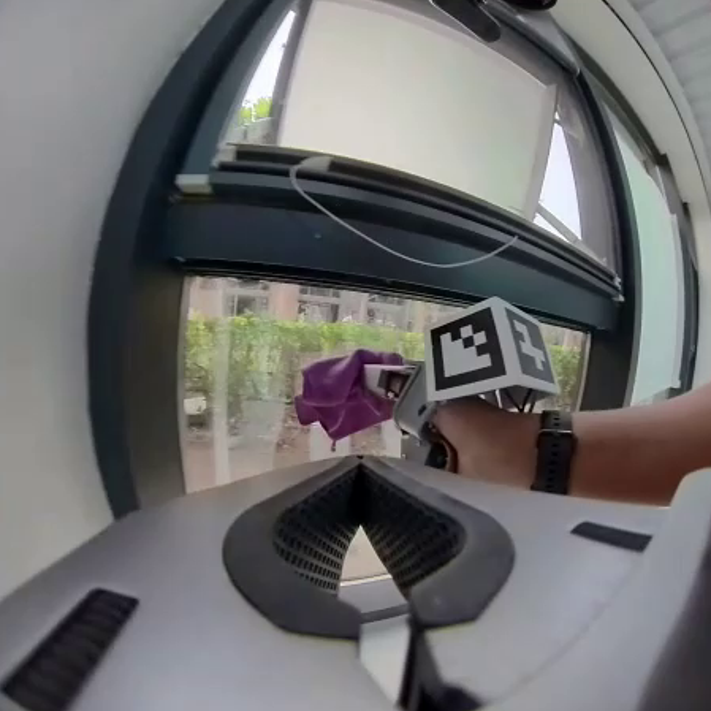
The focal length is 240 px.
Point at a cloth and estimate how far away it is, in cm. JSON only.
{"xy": [334, 396], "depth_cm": 29.6}
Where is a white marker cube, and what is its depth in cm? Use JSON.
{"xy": [490, 345], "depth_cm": 14.7}
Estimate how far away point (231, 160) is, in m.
0.18
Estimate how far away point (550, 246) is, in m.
0.30
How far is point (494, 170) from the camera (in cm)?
54.6
